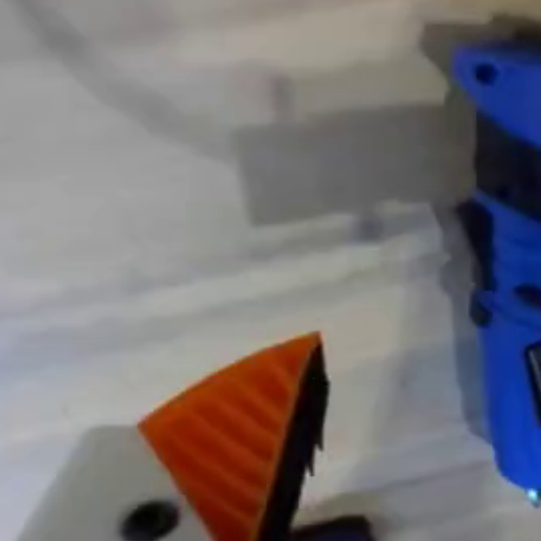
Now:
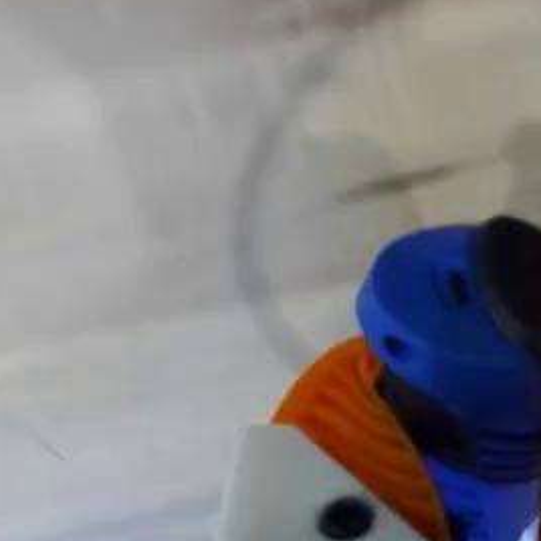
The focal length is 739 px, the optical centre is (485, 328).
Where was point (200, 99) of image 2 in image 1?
out of view
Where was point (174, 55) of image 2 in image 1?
out of view
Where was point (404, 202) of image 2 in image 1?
out of view
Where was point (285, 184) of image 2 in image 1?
out of view
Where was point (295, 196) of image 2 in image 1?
out of view
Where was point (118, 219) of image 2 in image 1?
out of view
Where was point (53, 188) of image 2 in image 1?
out of view
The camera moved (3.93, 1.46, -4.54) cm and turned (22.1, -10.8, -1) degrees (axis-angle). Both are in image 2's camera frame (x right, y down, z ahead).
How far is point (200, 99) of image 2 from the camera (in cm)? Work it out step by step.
Match in image 1: out of view, so can't triangulate
Depth by eye ~ 27.8 cm
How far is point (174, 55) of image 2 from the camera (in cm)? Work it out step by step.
Match in image 1: out of view, so can't triangulate
Depth by eye ~ 27.3 cm
